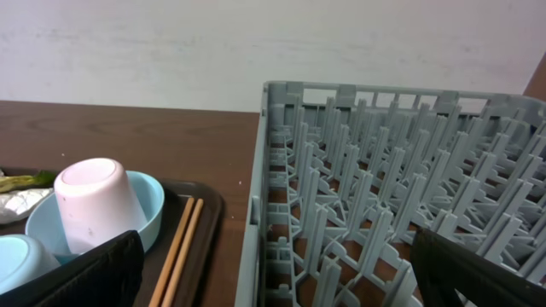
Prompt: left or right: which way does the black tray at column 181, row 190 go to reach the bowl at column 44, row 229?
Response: Left.

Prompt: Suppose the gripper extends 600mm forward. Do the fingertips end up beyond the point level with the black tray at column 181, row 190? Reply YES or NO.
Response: YES.

